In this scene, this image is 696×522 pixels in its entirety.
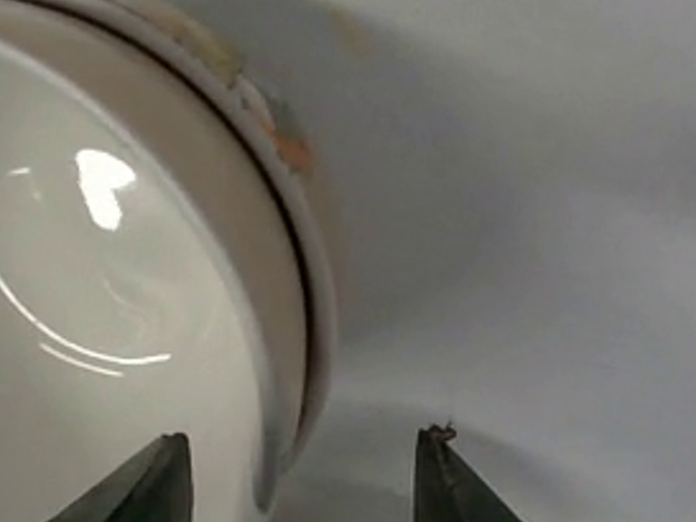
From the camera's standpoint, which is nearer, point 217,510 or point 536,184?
point 217,510

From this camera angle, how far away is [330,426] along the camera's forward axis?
0.837ft

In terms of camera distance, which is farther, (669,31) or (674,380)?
(674,380)

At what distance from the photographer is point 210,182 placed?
14.2 centimetres

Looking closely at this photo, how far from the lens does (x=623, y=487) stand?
0.793 ft

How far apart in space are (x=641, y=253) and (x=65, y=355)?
128 millimetres

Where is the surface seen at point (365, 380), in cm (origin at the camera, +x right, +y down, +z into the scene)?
(0.4, 3.0, 24.7)

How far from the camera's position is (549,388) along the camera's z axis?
0.774 feet

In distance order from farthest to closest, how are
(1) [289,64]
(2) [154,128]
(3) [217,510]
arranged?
(1) [289,64] > (3) [217,510] > (2) [154,128]

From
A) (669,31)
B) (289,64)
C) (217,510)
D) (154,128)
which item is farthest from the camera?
(289,64)

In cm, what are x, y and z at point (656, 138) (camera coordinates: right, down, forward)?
(6.3, -2.5, 20.7)

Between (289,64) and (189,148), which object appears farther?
(289,64)

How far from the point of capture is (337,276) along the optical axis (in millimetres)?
238

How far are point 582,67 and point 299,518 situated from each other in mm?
140

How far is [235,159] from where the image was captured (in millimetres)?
152

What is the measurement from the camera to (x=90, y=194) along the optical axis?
214mm

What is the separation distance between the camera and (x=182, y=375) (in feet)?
0.696

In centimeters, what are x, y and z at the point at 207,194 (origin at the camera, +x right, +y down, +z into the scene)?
(-1.9, -0.9, 14.0)

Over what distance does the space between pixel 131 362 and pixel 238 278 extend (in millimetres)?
90

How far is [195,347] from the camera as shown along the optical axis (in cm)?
21.3

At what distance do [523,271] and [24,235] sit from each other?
110 mm

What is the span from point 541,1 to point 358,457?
121mm

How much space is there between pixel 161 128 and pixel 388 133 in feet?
0.286
